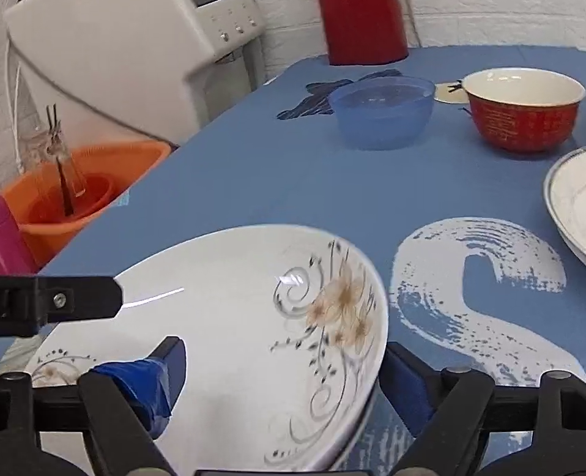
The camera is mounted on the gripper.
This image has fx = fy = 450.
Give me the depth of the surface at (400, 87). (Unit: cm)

43.4

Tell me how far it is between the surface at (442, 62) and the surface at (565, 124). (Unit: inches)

14.8

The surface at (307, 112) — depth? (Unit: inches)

20.6

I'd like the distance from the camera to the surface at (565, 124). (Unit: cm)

30.4

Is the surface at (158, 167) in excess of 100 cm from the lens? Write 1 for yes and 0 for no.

0

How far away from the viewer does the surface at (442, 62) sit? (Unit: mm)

635

